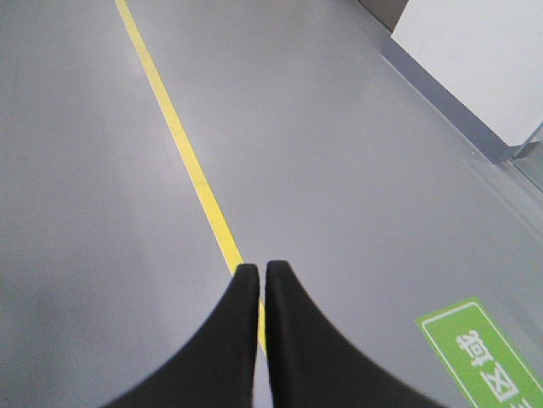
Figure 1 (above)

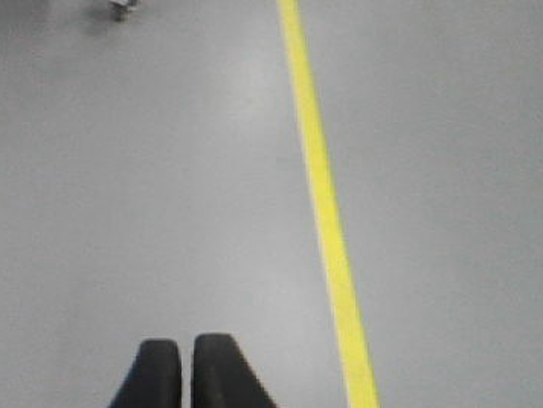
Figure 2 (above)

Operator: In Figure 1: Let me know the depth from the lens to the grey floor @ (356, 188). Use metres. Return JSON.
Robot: {"value_m": 1.68}
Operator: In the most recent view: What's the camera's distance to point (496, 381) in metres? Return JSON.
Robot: {"value_m": 1.50}
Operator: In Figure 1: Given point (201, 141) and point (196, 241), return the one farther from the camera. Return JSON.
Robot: {"value": "point (201, 141)"}
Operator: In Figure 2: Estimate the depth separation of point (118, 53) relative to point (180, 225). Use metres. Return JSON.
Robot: {"value_m": 0.32}
